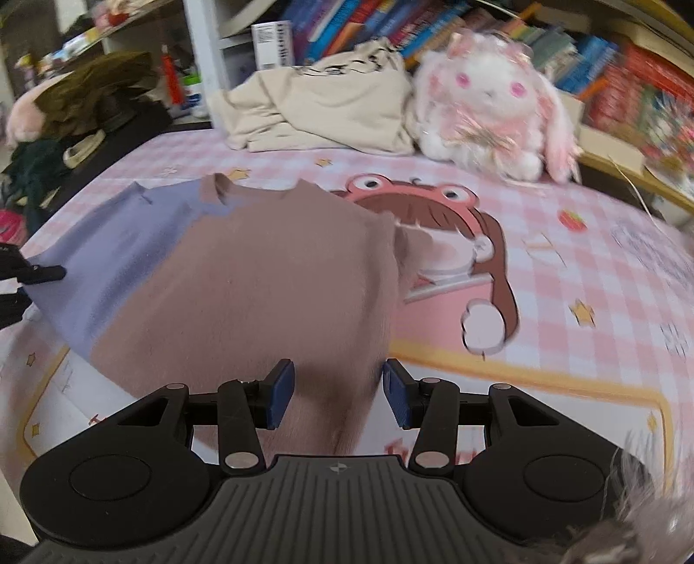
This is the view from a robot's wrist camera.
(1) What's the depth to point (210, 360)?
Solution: about 0.171 m
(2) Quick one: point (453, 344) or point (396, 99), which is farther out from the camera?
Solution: point (396, 99)
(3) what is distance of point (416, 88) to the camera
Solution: about 0.348 m
